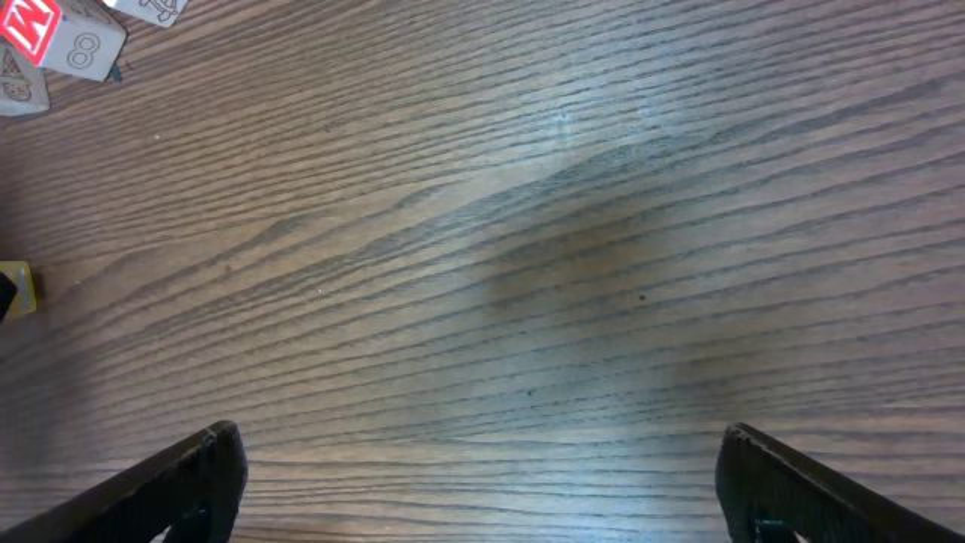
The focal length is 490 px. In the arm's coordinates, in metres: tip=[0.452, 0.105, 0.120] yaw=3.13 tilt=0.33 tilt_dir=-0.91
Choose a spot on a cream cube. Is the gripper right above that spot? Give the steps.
Cream cube: pixel (24, 88)
Going straight down, the gripper lands at: (539, 301)
Gap right in the image ≈ -0.273 m
Gap up in the image ≈ 0.101 m
Image right, in the arm's axes = (cos(yaw), sin(yaw)) = (cos(3.13), sin(3.13)) = (-1.000, 0.012)
Image up, in the arm's axes = (-sin(yaw), cos(yaw)) = (-0.012, -1.000)
Move = gap right · image right + gap up · image up = -0.273 · (-1.000, 0.012) + 0.101 · (-0.012, -1.000) = (0.272, -0.104) m
Target = tip + move = (0.452, 0.105) + (0.272, -0.104) = (0.724, 0.001) m
Length of the move = √(0.272² + (-0.104)²) = 0.291 m
Lined up (within 0.02 m)? 0.291 ≥ 0.02, so no
